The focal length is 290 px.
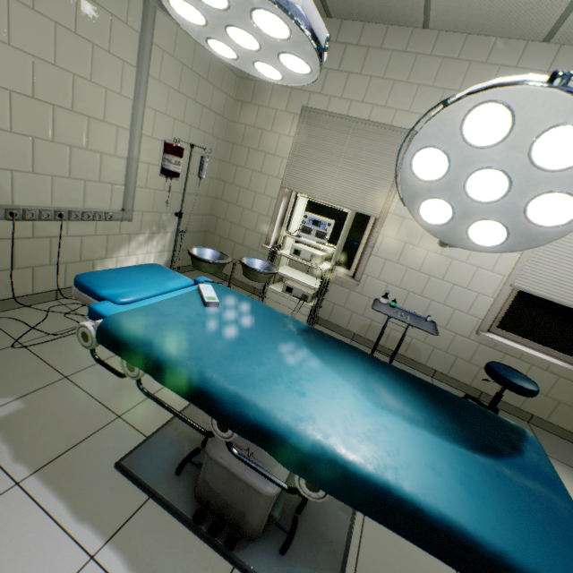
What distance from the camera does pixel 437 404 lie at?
4.07ft

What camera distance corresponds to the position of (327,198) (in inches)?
135

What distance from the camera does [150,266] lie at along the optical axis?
172cm

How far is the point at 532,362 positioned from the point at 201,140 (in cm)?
441

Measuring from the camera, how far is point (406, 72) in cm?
291

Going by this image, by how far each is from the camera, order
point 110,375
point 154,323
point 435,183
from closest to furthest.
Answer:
point 435,183 → point 154,323 → point 110,375

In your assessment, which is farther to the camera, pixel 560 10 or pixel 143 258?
pixel 143 258

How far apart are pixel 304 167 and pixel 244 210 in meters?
1.00

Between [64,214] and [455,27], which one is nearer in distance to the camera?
[64,214]

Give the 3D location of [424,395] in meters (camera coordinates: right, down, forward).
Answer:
(0.62, 0.48, 1.28)

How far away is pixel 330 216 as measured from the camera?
11.8 ft

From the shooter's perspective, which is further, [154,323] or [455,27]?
[455,27]

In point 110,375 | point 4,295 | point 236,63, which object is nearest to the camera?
point 236,63

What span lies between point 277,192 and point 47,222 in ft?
7.84

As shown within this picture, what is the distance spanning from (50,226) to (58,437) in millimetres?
1712

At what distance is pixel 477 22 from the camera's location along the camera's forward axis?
2.47 m

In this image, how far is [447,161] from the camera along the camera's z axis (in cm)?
102

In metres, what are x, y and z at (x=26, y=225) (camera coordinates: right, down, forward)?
(-2.01, -0.47, 2.21)

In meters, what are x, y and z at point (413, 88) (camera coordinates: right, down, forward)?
(1.29, -2.01, 2.91)

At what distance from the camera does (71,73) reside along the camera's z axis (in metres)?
2.09

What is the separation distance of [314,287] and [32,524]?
248cm

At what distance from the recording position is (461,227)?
1163 millimetres

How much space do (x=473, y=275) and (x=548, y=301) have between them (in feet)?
2.48
